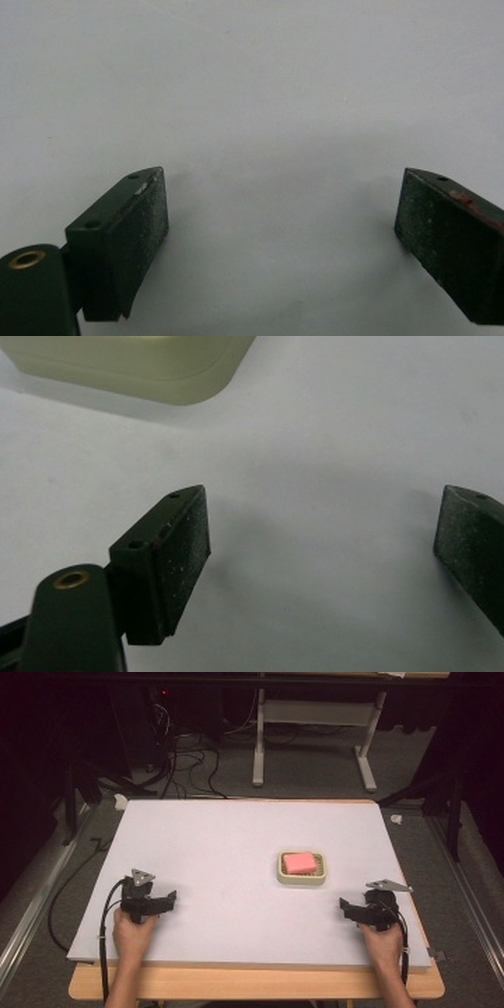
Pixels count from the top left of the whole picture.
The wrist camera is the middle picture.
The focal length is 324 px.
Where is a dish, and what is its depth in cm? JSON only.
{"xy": [128, 360], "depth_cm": 12.9}
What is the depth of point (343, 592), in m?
0.100
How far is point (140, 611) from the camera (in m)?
0.063
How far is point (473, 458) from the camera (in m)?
0.120
